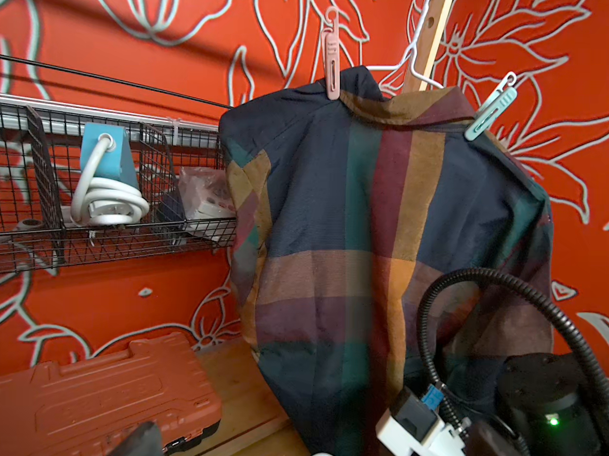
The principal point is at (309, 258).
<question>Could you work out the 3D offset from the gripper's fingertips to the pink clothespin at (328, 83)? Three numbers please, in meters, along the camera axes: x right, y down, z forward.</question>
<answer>[0.012, -0.213, 0.239]</answer>
